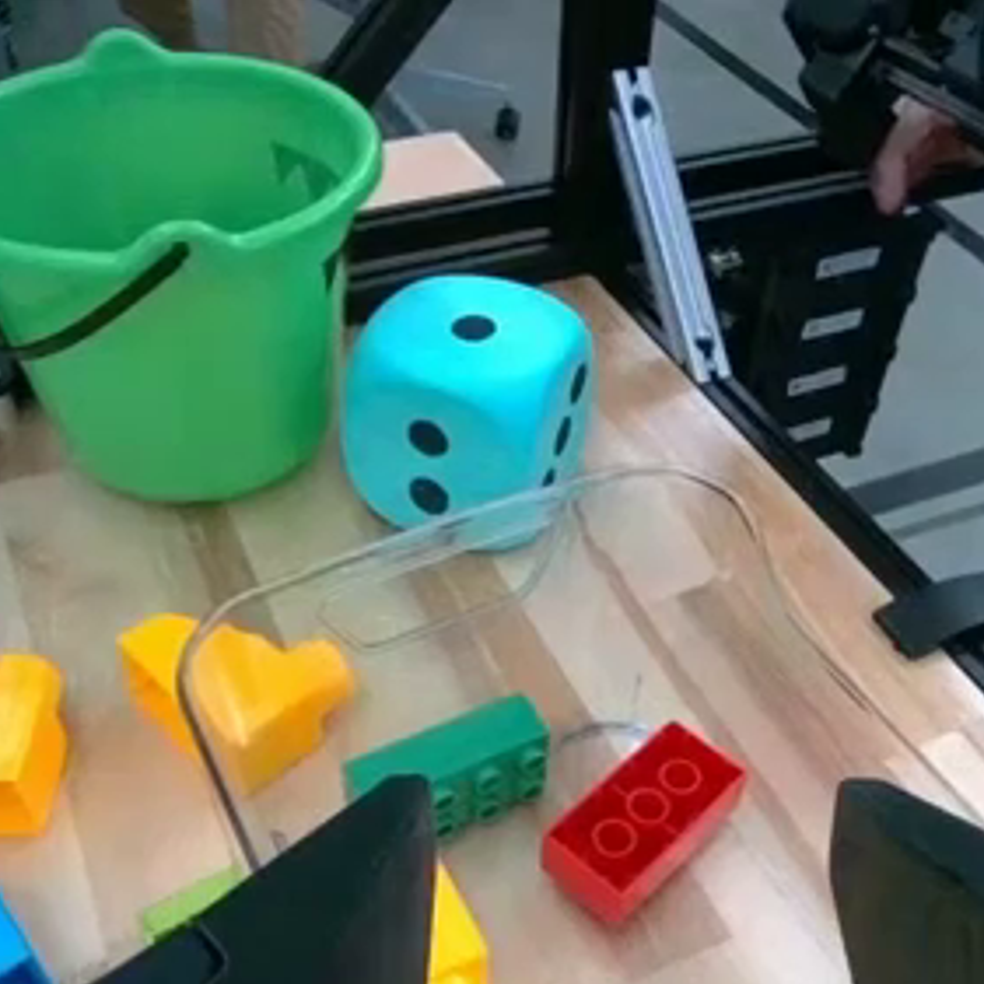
Input: Suppose I rotate this shot 90° counterclockwise to make it portrait. Will the small red plastic brick @ <649, 817> sit higher or lower in the frame than the green plastic brick @ <477, 754>?
Output: Higher.
Input: Suppose a gust pushed the cyan die @ <470, 362> leftward in the camera's view. Would that bring it nearer to the small red plastic brick @ <649, 817> side to side?
Output: No.
Input: Looking from the bottom of the picture upward, is the small red plastic brick @ <649, 817> seen earlier than the cyan die @ <470, 362>?
Output: Yes.
